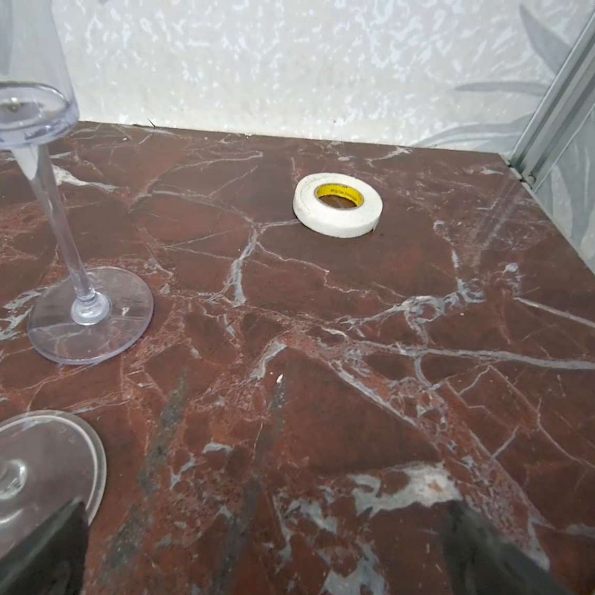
The side offset from the fingertips to the tape roll works out to 0.057 m right.
The stem at column 90, row 307 lies to the gripper's left.
Seen from the camera, the tape roll lies at a depth of 0.274 m.
